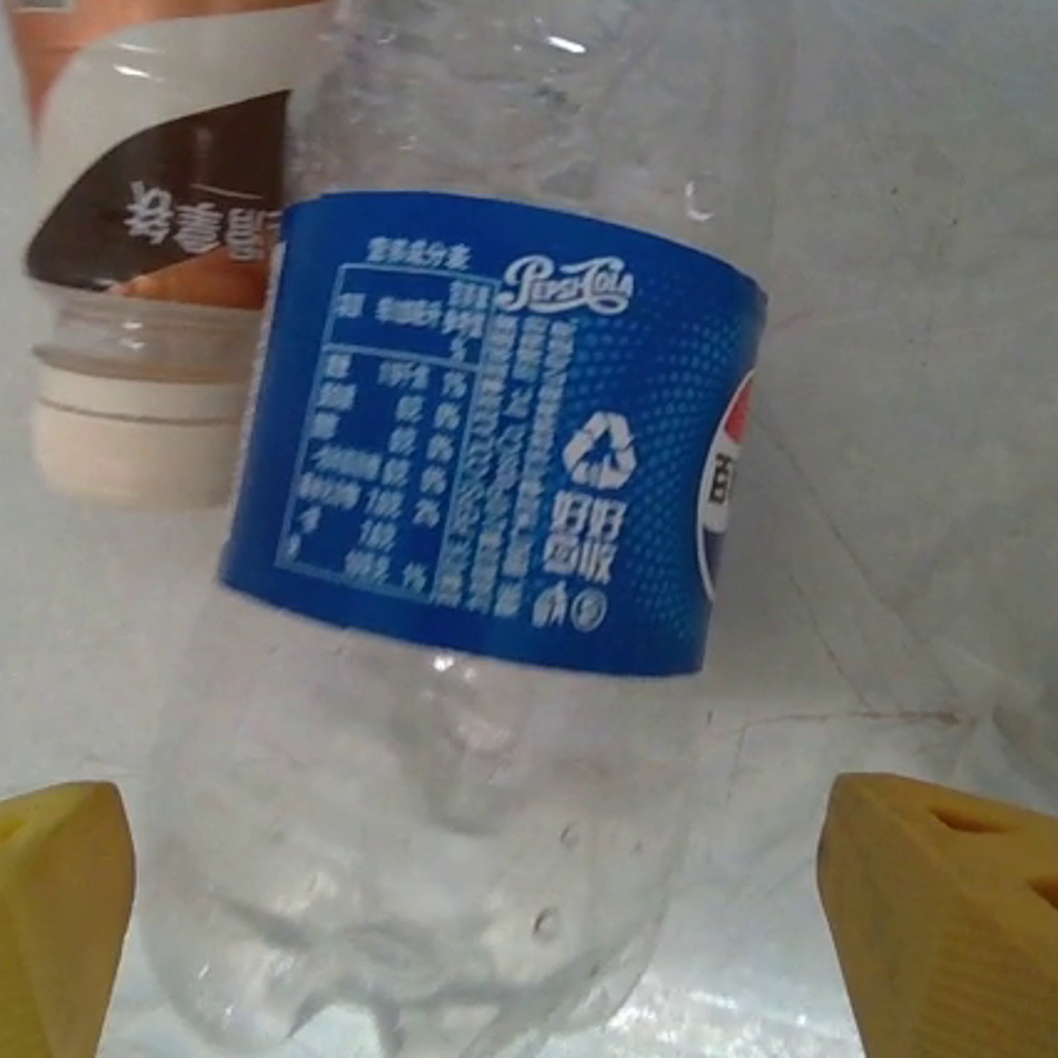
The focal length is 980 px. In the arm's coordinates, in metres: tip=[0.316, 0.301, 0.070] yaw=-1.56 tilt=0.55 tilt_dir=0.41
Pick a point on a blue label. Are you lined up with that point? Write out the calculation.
Blue label: at (510, 488)
Where the gripper would land: (473, 833)
Gap right in the image ≈ 0.005 m
Gap up in the image ≈ 0.032 m
Image right, in the arm's axes = (cos(yaw), sin(yaw)) = (cos(-1.56), sin(-1.56)) = (0.011, -1.000)
Image up, in the arm's axes = (-sin(yaw), cos(yaw)) = (1.000, 0.011)
Move = gap right × image right + gap up × image up = 0.005 × (0.011, -1.000) + 0.032 × (1.000, 0.011) = (0.032, -0.005) m
Target = tip + move = (0.316, 0.301) + (0.032, -0.005) = (0.348, 0.296) m
Length of the move = √(0.032² + (-0.005)²) = 0.032 m
Lined up (within 0.02 m)? 0.032 ≥ 0.02, so no
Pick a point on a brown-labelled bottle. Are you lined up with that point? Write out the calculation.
Brown-labelled bottle: at (175, 189)
Where the gripper would land: (473, 833)
Gap right in the image ≈ -0.040 m
Gap up in the image ≈ 0.070 m
Image right, in the arm's axes = (cos(yaw), sin(yaw)) = (cos(-1.56), sin(-1.56)) = (0.011, -1.000)
Image up, in the arm's axes = (-sin(yaw), cos(yaw)) = (1.000, 0.011)
Move = gap right × image right + gap up × image up = -0.040 × (0.011, -1.000) + 0.070 × (1.000, 0.011) = (0.070, 0.041) m
Target = tip + move = (0.316, 0.301) + (0.070, 0.041) = (0.386, 0.342) m
Length of the move = √(0.070² + 0.041²) = 0.081 m
Lined up (within 0.02 m)? 0.081 ≥ 0.02, so no
